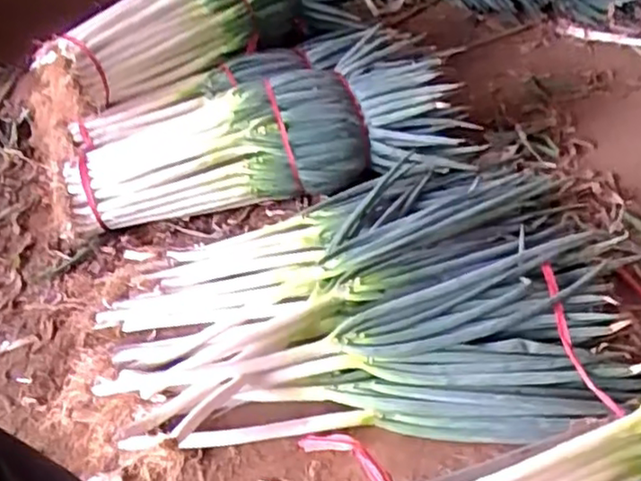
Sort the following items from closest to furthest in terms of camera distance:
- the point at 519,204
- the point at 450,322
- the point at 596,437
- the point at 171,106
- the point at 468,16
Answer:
the point at 596,437, the point at 450,322, the point at 519,204, the point at 171,106, the point at 468,16

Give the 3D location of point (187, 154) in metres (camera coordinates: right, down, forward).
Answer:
(-0.306, -0.197, 1.573)

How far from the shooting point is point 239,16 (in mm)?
1827

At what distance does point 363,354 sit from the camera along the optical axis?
1.074 meters

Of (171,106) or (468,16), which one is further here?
(468,16)

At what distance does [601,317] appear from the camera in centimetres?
112.5

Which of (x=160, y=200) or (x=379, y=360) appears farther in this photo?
(x=160, y=200)

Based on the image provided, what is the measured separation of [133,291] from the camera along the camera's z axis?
1.352 metres

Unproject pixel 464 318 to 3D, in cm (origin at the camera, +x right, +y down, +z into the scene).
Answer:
(23.4, 12.6, 111.0)

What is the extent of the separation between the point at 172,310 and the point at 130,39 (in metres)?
0.926

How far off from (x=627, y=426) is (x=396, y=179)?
2.643ft

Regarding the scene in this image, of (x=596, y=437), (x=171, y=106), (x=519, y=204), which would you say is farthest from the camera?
(x=171, y=106)

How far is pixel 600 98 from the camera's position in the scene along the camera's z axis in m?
2.008

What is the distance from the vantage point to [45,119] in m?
1.909

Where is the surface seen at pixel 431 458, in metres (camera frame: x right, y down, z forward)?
(0.165, 0.323, 1.018)

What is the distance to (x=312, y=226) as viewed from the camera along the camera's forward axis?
1.413 metres

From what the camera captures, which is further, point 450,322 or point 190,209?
point 190,209

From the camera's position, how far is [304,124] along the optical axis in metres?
1.502

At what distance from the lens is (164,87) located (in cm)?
180.6

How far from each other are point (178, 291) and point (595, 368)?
763 millimetres

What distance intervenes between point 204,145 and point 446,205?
572 mm

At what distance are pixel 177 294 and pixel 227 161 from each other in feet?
1.110

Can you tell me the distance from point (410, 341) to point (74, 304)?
0.685 metres
